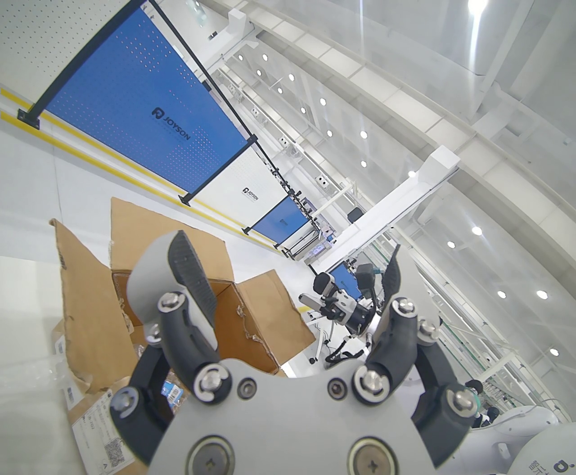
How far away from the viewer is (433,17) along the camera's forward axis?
16.894 feet

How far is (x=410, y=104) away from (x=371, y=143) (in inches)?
85.83

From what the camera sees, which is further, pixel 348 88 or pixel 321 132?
pixel 321 132

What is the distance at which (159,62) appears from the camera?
1.508 metres

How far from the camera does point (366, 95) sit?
761.2 centimetres

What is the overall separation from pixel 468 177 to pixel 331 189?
5.143 metres

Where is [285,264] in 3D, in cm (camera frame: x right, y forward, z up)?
(-18.9, 490.4, -60.5)

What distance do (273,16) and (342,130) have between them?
20.254ft

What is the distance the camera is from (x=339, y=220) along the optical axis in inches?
384.33

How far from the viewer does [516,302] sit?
750.3cm

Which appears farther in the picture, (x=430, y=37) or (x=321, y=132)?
(x=321, y=132)

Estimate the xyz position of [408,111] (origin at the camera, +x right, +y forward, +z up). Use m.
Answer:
(3.827, 6.978, 4.222)

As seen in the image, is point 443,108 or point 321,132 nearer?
point 443,108

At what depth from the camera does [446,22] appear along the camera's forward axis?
499.2 centimetres

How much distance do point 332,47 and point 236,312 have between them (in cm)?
1123.7

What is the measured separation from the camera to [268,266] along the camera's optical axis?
12.611 feet

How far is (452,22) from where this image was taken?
4.889 meters

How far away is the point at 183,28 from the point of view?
29.930ft

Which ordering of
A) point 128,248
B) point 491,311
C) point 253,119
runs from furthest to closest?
point 253,119 > point 491,311 > point 128,248

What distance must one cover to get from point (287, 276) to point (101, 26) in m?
3.992

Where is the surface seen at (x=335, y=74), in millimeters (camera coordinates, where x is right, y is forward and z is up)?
(1612, 8160, 6357)

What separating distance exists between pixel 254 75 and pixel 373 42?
6.692m

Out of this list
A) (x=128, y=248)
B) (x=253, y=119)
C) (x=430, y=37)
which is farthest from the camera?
(x=253, y=119)
